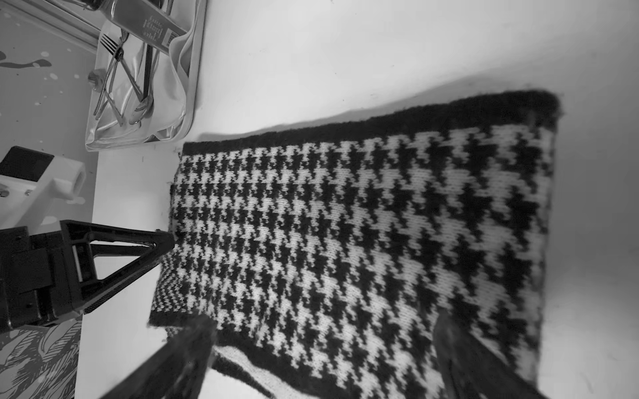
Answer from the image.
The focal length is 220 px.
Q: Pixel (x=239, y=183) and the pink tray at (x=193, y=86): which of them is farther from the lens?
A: That would be the pink tray at (x=193, y=86).
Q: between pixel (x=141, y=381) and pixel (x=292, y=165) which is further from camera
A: The more distant is pixel (x=292, y=165).
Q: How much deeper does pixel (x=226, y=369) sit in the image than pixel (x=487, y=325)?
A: by 9.1 centimeters
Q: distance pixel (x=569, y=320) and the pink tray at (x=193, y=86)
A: It comes to 40.2 centimeters.
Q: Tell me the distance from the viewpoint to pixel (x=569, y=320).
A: The camera is 12.0 centimeters from pixel (x=569, y=320).
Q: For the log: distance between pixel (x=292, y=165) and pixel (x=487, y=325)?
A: 17.7 centimeters
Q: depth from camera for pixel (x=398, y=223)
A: 16.1 centimeters.
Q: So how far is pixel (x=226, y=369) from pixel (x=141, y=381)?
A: roughly 19.9 centimeters
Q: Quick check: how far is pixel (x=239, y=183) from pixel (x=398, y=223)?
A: I'd say 16.6 centimeters.
